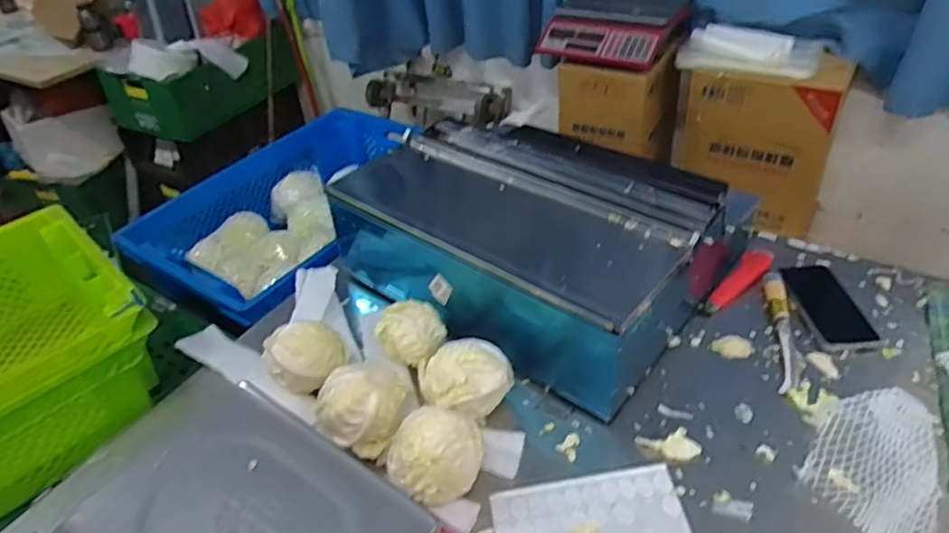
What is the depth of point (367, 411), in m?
0.69
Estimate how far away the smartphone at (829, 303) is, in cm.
87.7
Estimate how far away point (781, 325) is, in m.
0.84
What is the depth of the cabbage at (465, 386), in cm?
77.6
